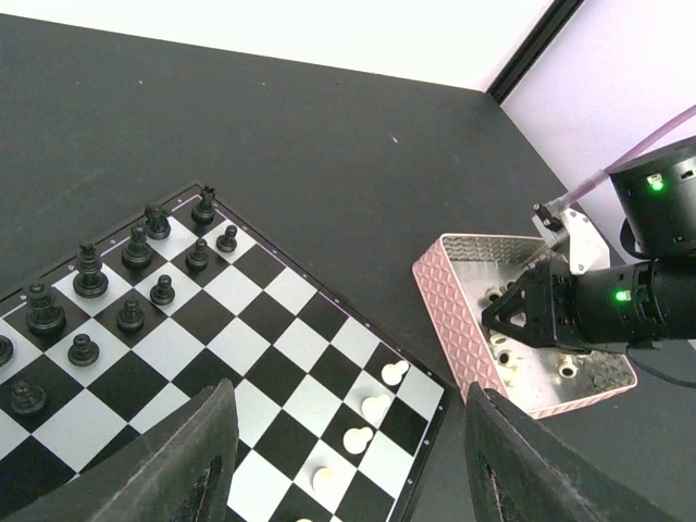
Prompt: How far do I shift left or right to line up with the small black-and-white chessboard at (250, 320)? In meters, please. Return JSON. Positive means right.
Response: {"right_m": -0.074}

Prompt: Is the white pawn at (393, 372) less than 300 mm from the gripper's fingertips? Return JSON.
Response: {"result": true}

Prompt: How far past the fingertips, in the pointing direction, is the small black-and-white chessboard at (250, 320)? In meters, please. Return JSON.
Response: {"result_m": 0.185}

